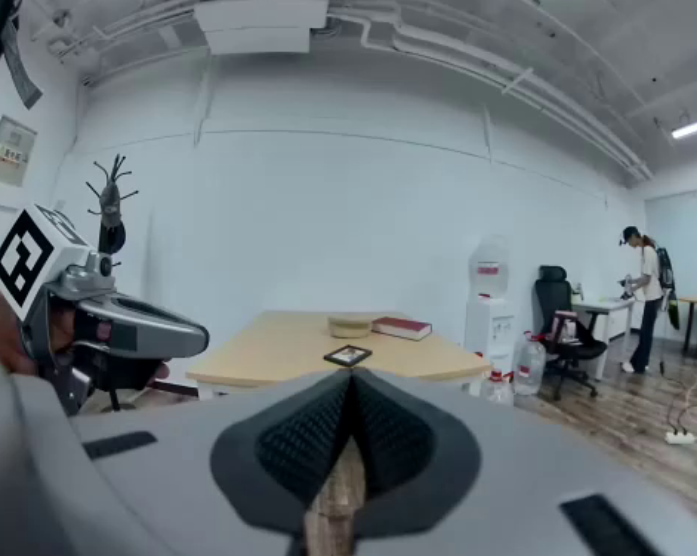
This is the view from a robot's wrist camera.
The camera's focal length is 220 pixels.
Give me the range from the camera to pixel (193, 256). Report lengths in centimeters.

150.3 cm

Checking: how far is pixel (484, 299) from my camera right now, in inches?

65.4 in

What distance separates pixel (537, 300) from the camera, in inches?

77.9 in

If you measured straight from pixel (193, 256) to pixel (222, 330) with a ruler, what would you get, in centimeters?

60.8 cm

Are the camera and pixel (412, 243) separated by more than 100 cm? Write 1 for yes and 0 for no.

1

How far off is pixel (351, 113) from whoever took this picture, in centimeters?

162.0 cm

